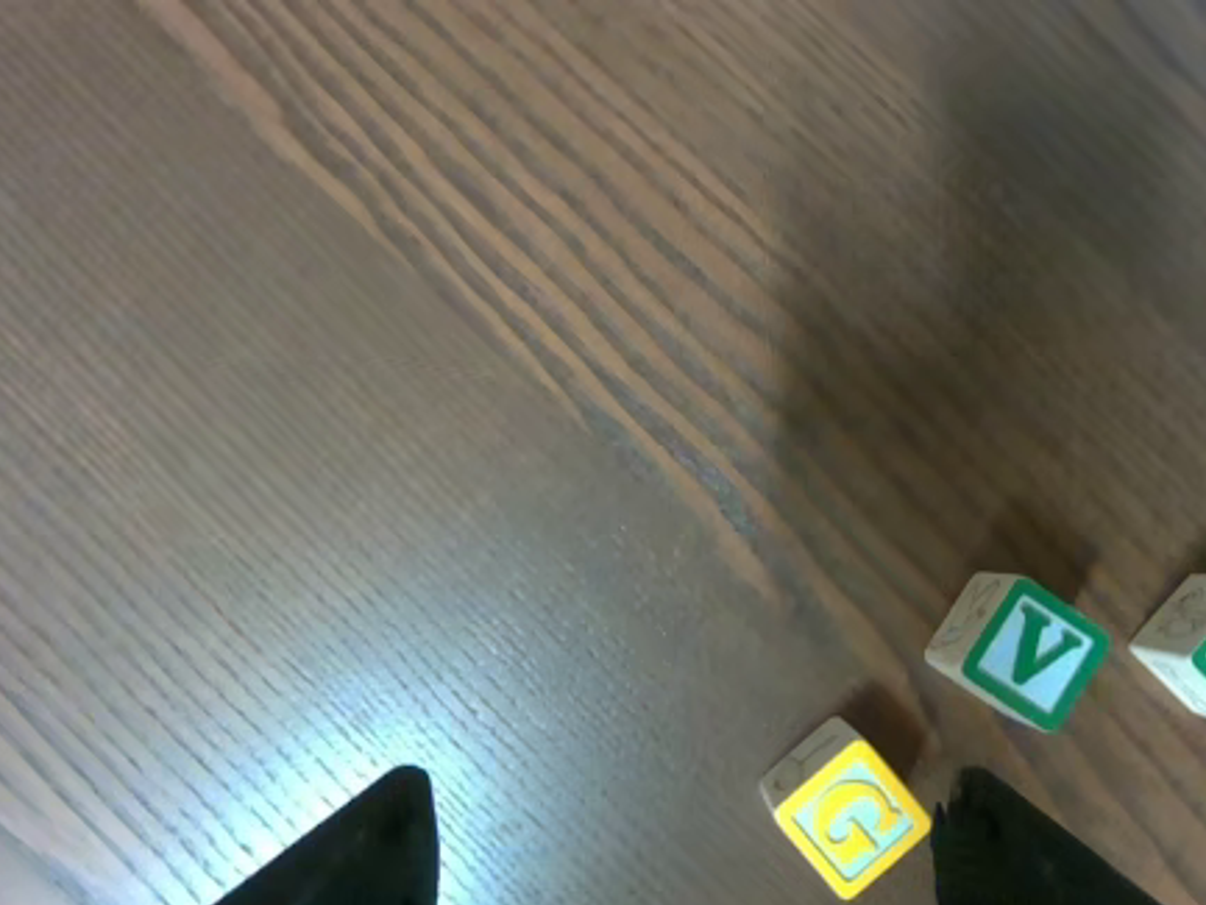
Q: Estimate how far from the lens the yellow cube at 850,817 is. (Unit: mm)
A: approximately 226 mm
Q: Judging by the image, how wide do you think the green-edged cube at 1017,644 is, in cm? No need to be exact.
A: approximately 4 cm
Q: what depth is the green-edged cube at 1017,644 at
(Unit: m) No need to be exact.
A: approximately 0.23 m
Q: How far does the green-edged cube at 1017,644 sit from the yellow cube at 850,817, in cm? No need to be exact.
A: approximately 6 cm
